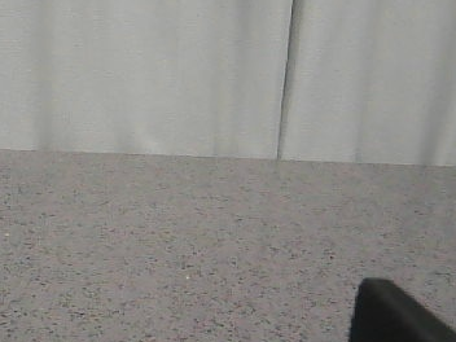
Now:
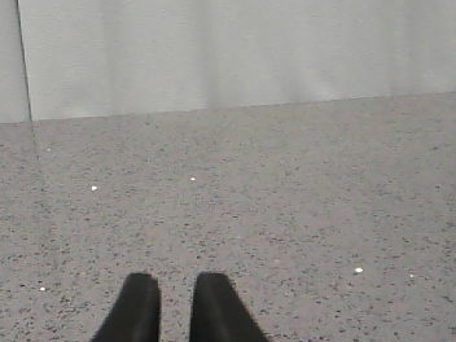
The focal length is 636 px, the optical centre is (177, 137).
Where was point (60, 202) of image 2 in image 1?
out of view
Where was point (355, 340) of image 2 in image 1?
out of view
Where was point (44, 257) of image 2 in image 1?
out of view
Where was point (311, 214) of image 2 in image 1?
[117, 285]
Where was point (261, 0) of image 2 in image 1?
[102, 51]
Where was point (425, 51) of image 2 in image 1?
[246, 119]
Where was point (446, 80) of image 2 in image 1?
[261, 148]
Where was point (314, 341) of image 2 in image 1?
out of view
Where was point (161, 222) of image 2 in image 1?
out of view
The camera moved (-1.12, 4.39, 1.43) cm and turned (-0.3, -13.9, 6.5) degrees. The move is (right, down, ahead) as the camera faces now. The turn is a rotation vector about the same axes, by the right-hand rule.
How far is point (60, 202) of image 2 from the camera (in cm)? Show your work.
Same point in image 1: out of view, so can't triangulate
Depth by eye ≈ 43.8 cm
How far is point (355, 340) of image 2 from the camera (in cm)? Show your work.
Same point in image 1: out of view, so can't triangulate
Depth by eye ≈ 27.7 cm
